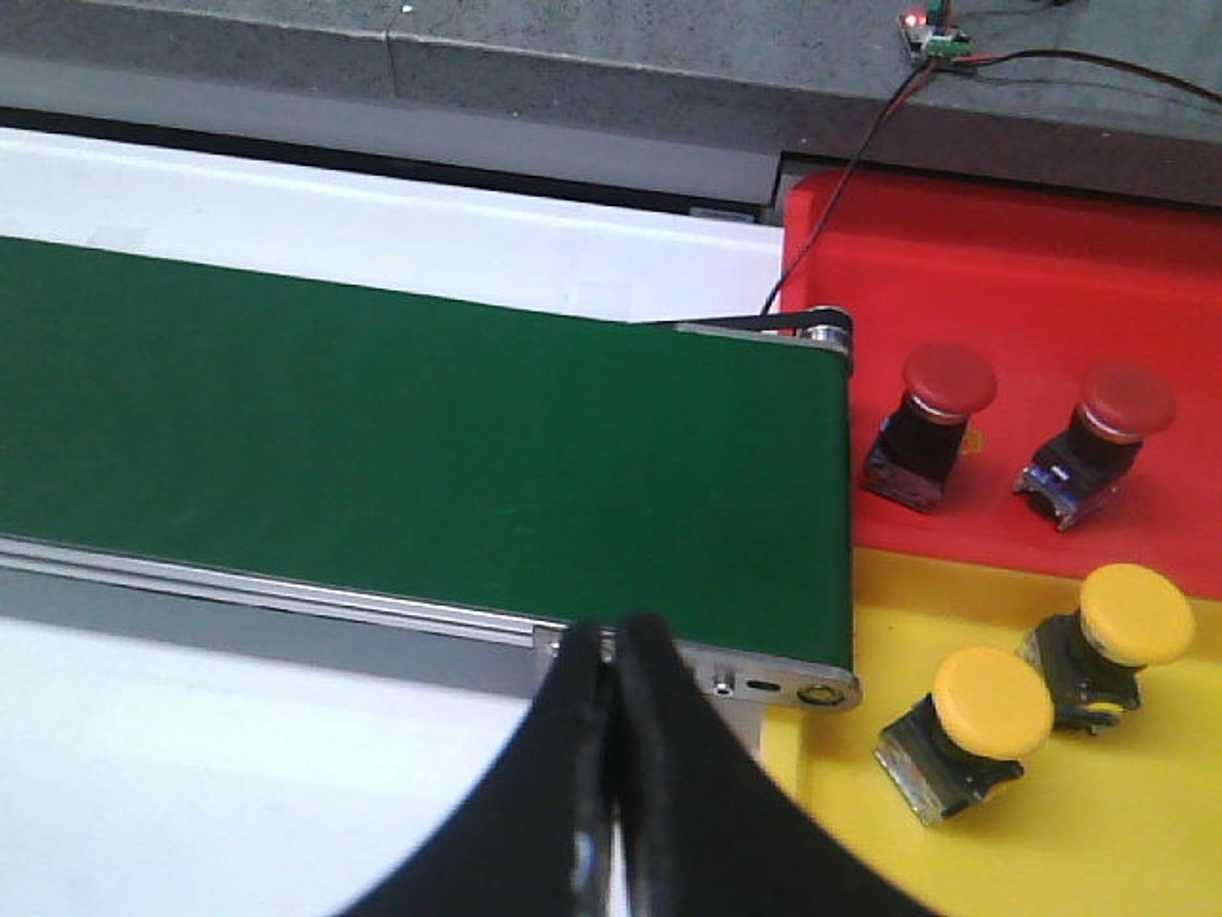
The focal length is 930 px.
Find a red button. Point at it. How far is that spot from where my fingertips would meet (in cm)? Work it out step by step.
Where the fingertips would meet: pixel (623, 692), depth ≈ 11.7 cm
Red button: pixel (948, 377), depth ≈ 38.7 cm
Forward = object depth - fingertip depth = 38.7 - 11.7 = 27.0 cm
Right of the fingertips ≈ 13.6 cm
Down from the fingertips ≈ -5.7 cm
Distance = √(forward² + right² + down²) = √(27.0² + 13.6² + (-5.7)²) = 30.8 cm
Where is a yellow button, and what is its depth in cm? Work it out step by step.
Pixel: (990, 698)
Opposite edges: (976, 754), (1009, 654)
Size in the image = √((1009 - 976)² + (754 - 654)²) = 105 px
Physical size ≈ 3.6 cm
Distance from the camera = focal length · physical size / size in the image = 930 · 3.6 / 105 = 31.9 cm
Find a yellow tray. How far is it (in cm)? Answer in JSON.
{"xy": [1110, 830], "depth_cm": 34.9}
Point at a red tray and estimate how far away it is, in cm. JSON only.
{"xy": [1058, 285], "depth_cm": 53.7}
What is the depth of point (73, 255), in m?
0.431
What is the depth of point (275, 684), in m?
0.381
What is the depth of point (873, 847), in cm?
34.4
